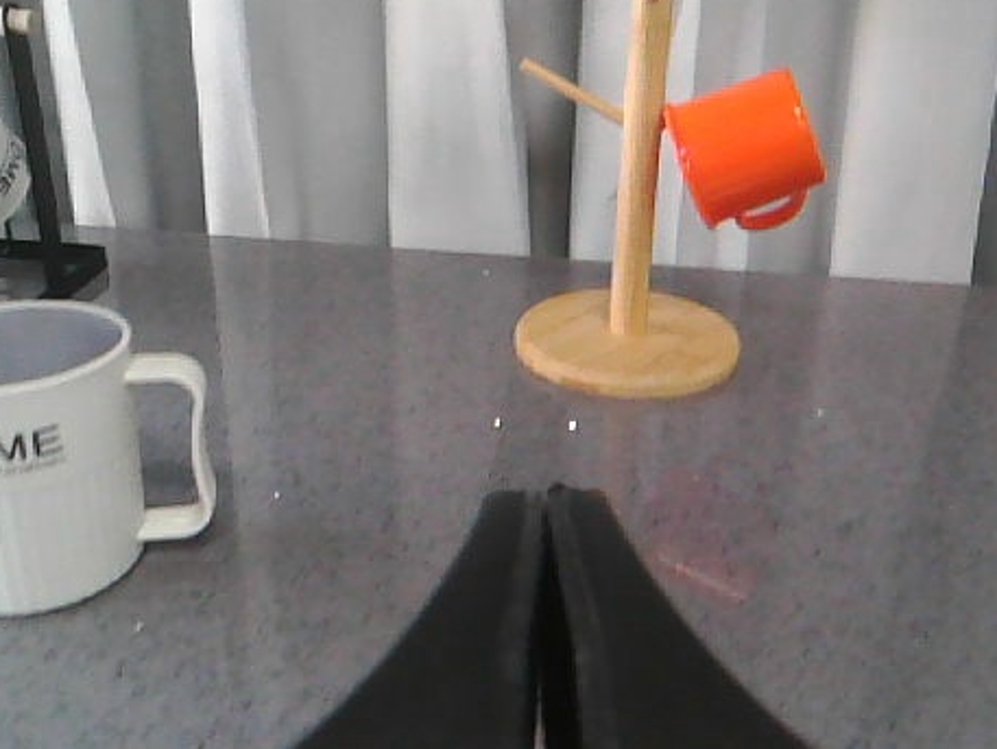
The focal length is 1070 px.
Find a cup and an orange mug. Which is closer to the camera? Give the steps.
Cup: pixel (11, 409), depth ≈ 36.2 cm
Orange mug: pixel (745, 138), depth ≈ 54.5 cm
Compare the depths: 36.2 < 54.5
Closer: cup
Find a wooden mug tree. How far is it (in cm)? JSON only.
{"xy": [638, 343], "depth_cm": 61.1}
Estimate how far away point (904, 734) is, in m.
0.360
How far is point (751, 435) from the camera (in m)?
0.540
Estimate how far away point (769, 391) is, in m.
0.583
